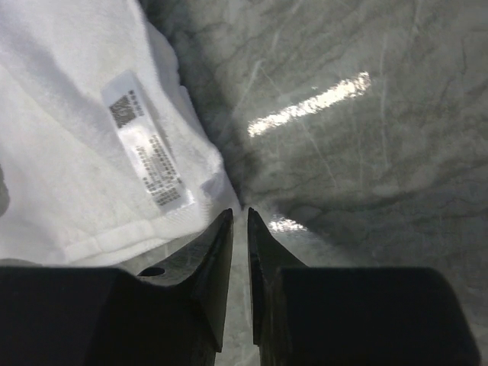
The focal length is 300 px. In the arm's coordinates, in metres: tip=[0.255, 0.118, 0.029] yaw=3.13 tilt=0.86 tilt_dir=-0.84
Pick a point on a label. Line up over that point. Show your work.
Label: pixel (148, 152)
Going straight down, the gripper lands at: (261, 208)
Gap right in the picture ≈ -0.058 m
Gap up in the picture ≈ 0.027 m
Picture right, in the arm's axes = (cos(yaw), sin(yaw)) = (cos(3.13), sin(3.13)) = (-1.000, 0.012)
Picture up, in the arm's axes = (-sin(yaw), cos(yaw)) = (-0.012, -1.000)
Move = gap right × picture right + gap up × picture up = -0.058 × (-1.000, 0.012) + 0.027 × (-0.012, -1.000) = (0.058, -0.028) m
New position = tip + move = (0.255, 0.118) + (0.058, -0.028) = (0.313, 0.090) m
Length of the move = √(0.058² + (-0.028)²) = 0.064 m
Already lined up (within 0.02 m)? 0.064 ≥ 0.02, so no
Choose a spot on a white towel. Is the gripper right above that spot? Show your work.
White towel: pixel (81, 210)
Going straight down, the gripper lands at: (261, 208)
Gap right in the picture ≈ -0.181 m
Gap up in the picture ≈ -0.038 m
Picture right, in the arm's axes = (cos(yaw), sin(yaw)) = (cos(3.13), sin(3.13)) = (-1.000, 0.012)
Picture up, in the arm's axes = (-sin(yaw), cos(yaw)) = (-0.012, -1.000)
Move = gap right × picture right + gap up × picture up = -0.181 × (-1.000, 0.012) + (-0.038) × (-0.012, -1.000) = (0.181, 0.036) m
New position = tip + move = (0.255, 0.118) + (0.181, 0.036) = (0.436, 0.154) m
Length of the move = √(0.181² + 0.036²) = 0.185 m
Lined up (within 0.02 m)? 0.185 ≥ 0.02, so no
